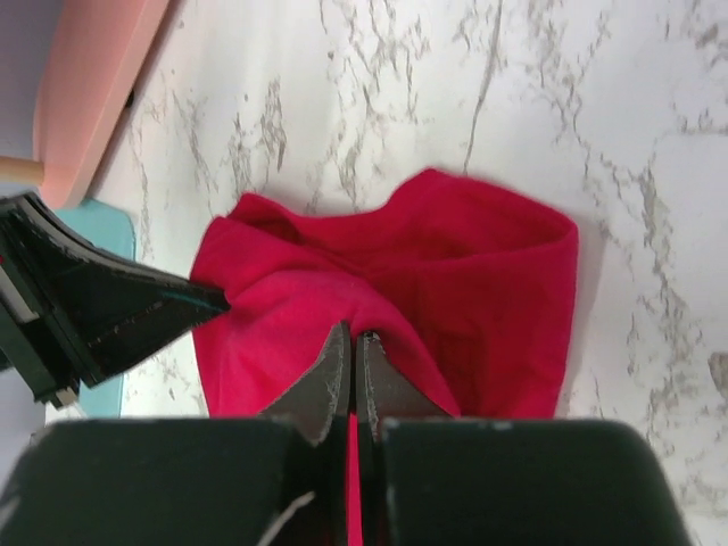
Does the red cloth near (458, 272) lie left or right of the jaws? right
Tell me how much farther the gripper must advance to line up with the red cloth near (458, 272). approximately 1.7 inches
